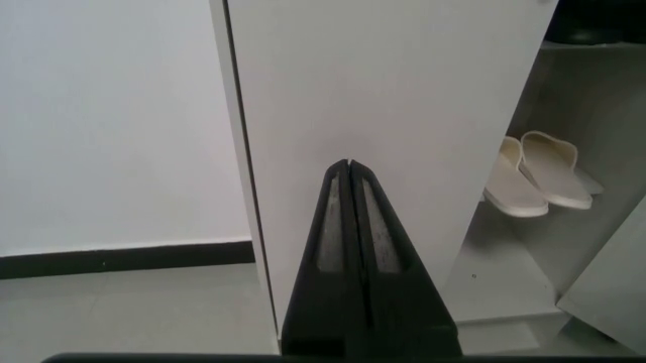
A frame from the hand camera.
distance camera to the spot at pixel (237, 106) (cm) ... 21.4
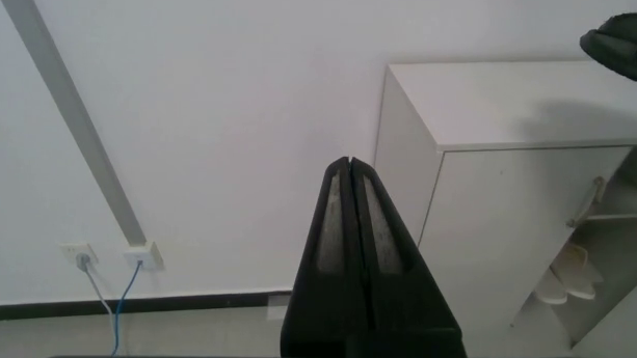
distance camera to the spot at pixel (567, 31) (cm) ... 50.9
